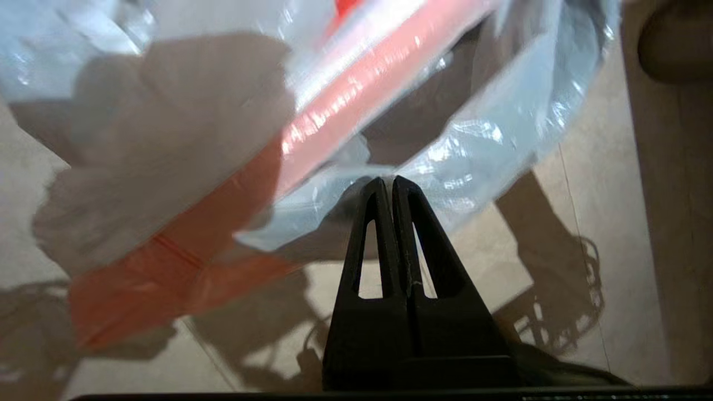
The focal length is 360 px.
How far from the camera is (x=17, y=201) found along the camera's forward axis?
36.0 centimetres

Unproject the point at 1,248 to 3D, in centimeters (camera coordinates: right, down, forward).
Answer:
(-35.8, 4.4, 36.2)

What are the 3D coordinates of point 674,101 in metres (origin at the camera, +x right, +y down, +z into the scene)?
(0.595, -0.195, 0.667)

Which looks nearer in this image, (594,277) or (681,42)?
(681,42)

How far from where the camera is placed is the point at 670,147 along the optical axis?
687 millimetres

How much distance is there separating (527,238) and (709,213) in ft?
1.658

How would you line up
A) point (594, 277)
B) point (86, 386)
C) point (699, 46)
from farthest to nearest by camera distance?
point (594, 277) > point (699, 46) > point (86, 386)

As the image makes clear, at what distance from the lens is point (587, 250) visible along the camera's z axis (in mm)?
658

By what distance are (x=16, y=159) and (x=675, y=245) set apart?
1.091 m

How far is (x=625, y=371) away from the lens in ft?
2.494

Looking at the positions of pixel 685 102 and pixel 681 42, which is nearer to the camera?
pixel 681 42

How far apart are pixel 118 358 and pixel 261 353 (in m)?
0.166

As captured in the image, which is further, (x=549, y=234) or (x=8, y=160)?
(x=549, y=234)

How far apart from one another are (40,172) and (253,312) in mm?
276

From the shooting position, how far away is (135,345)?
42.7cm

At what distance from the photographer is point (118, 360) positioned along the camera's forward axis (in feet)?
1.380

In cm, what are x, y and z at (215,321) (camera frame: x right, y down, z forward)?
(-17.9, 14.8, 45.6)

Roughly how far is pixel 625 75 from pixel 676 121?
0.172m

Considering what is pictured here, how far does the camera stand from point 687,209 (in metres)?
0.741

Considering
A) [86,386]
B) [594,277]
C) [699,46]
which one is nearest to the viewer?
[86,386]

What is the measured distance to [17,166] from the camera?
0.355 m

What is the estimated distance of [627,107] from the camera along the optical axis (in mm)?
628

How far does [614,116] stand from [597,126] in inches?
1.64
